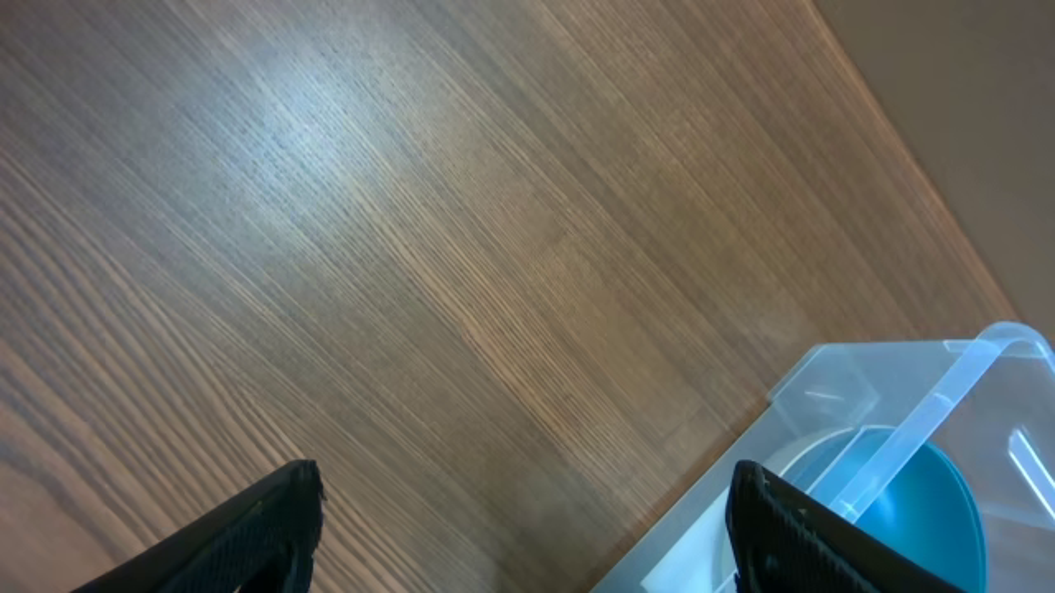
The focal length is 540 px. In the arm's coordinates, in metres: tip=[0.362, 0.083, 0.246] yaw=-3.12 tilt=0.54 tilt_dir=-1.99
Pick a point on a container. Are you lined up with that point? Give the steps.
Container: pixel (958, 394)
Spot straight below the gripper: (427, 360)
Error right in the picture ≈ 0.270 m
Error up in the picture ≈ -0.010 m
Picture right, in the arm's axes = (cos(yaw), sin(yaw)) = (cos(-3.12), sin(-3.12)) = (-1.000, -0.022)
Picture up, in the arm's axes = (-sin(yaw), cos(yaw)) = (0.022, -1.000)
Move = error right × picture right + error up × picture up = 0.270 × (-1.000, -0.022) + (-0.010) × (0.022, -1.000) = (-0.270, 0.004) m
Goal = tip + move = (0.362, 0.083) + (-0.270, 0.004) = (0.092, 0.087) m
Distance to move = √((-0.270)² + 0.004²) = 0.270 m
Lined up (within 0.02 m)? 0.270 ≥ 0.02, so no
